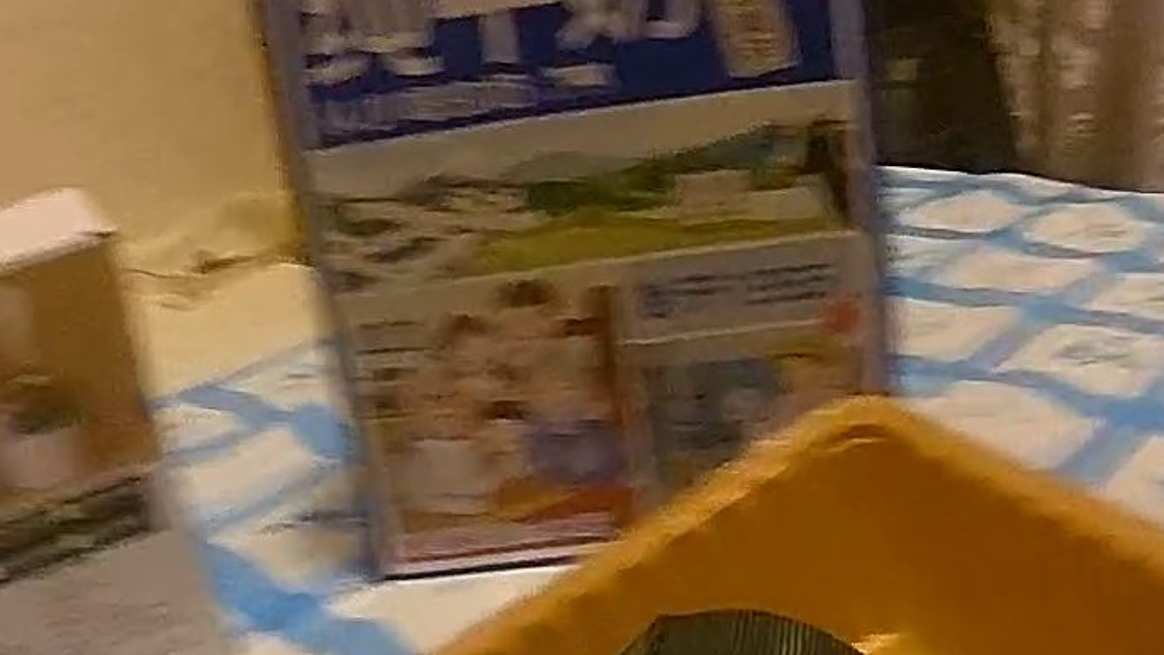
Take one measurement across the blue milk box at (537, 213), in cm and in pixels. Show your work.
Actual size ≈ 22.2 cm
Edges: (309, 251), (875, 157)
Apparent size = √((875 - 309)² + (251 - 157)²) = 574 px
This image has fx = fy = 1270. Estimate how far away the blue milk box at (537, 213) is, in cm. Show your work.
Distance = focal length · actual size / apparent size = 1270 · 22.2 / 574 = 49.1 cm
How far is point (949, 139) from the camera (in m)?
1.918
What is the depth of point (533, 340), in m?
0.497
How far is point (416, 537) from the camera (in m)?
0.528
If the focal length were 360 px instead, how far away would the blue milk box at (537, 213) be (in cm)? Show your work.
Distance = focal length · actual size / apparent size = 360 · 22.2 / 574 = 13.9 cm
